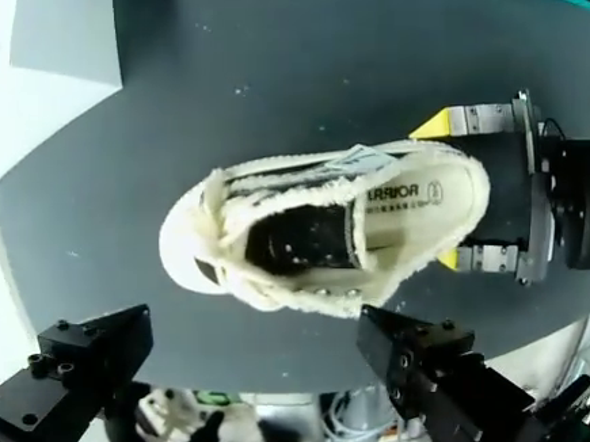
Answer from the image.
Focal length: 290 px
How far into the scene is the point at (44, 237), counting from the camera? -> 296 mm
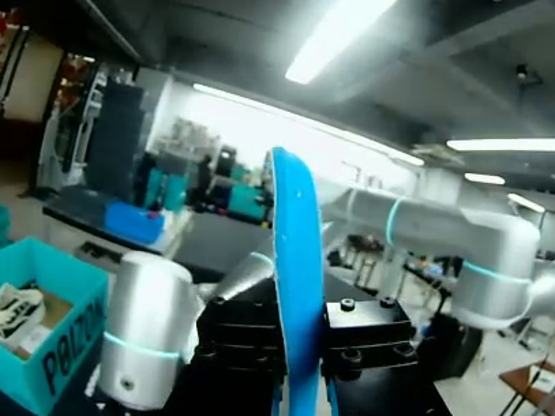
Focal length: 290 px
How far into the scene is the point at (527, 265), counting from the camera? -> 311 mm
